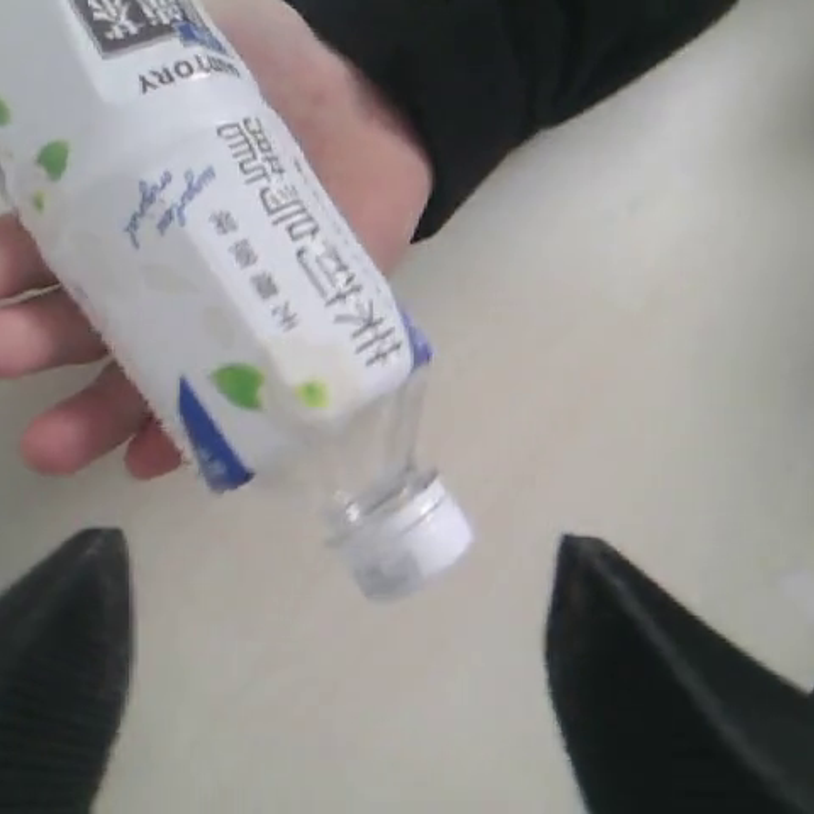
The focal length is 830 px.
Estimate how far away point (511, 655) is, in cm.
32.2
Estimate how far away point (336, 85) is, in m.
0.206
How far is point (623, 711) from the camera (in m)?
0.097
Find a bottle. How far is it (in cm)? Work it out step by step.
Location: (229, 255)
Edges: (104, 337), (323, 189)
Size in the image = √((323 − 104)² + (337 − 189)²) = 264 px
Real size ≈ 4.3 cm
Depth = focal length × real size ÷ size in the image = 830 × 4.3 ÷ 264 = 13.5 cm
